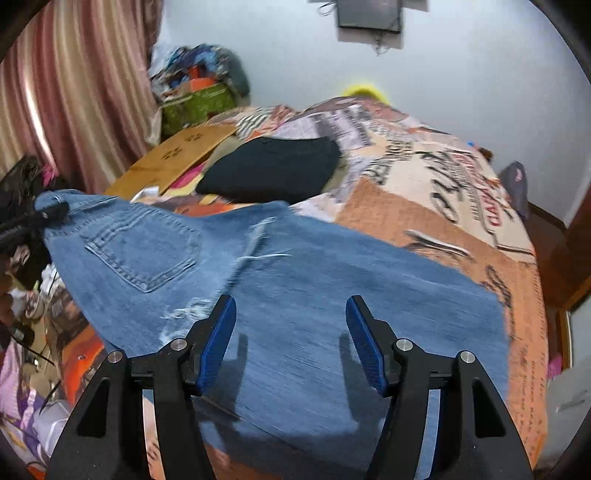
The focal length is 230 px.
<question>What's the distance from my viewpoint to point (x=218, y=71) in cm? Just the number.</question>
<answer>120.4</answer>
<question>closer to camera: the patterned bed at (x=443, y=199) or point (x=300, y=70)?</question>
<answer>patterned bed at (x=443, y=199)</answer>
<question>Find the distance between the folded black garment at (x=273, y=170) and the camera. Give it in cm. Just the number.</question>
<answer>38.3</answer>
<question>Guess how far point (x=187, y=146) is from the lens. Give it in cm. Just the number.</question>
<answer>73.1</answer>
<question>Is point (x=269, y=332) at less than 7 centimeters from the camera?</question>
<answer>No</answer>
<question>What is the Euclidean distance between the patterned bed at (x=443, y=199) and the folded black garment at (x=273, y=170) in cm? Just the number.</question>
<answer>30.3</answer>
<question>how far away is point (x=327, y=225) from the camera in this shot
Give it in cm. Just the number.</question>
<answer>22.8</answer>
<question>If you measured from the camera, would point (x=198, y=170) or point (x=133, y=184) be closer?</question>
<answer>point (x=198, y=170)</answer>
